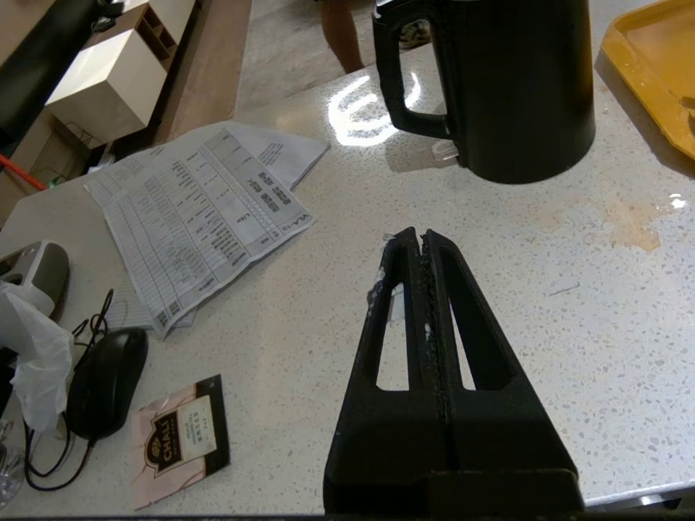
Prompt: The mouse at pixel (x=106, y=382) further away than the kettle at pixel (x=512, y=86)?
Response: Yes

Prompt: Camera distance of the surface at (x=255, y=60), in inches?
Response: 108.8 in

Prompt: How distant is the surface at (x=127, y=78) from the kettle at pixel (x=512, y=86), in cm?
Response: 248.3 cm

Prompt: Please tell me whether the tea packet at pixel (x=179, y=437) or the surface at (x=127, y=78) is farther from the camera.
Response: The surface at (x=127, y=78)

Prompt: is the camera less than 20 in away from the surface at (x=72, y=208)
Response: No

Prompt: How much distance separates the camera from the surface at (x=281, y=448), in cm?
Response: 38.5 cm

